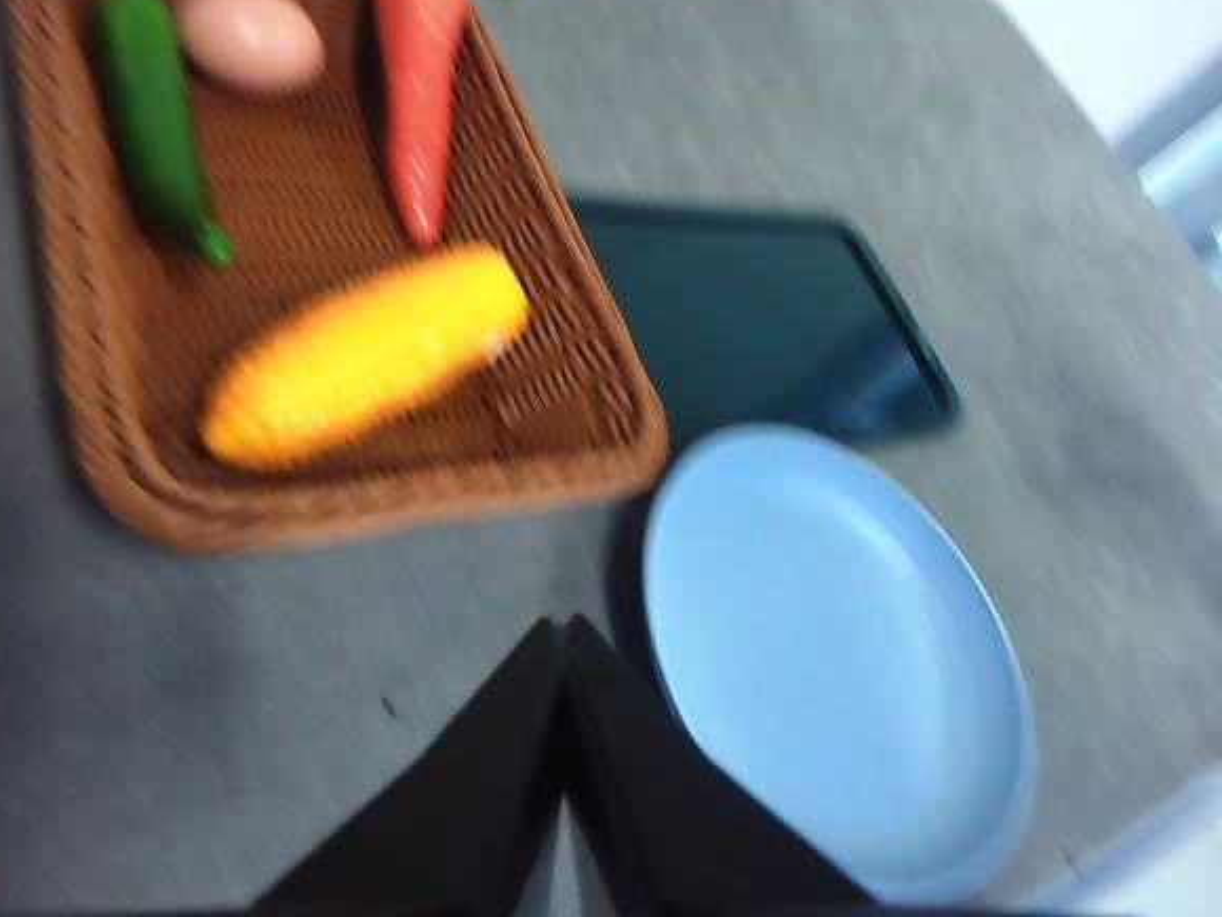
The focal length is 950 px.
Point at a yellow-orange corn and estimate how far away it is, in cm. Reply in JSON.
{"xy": [361, 353], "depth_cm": 31.7}
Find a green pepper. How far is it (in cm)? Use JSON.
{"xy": [150, 95], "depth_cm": 35.1}
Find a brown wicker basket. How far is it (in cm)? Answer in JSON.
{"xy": [125, 494], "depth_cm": 24.4}
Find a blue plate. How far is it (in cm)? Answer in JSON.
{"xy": [835, 656], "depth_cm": 42.4}
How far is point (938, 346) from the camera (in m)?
0.607
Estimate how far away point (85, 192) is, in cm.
28.7
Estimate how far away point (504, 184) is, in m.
0.411
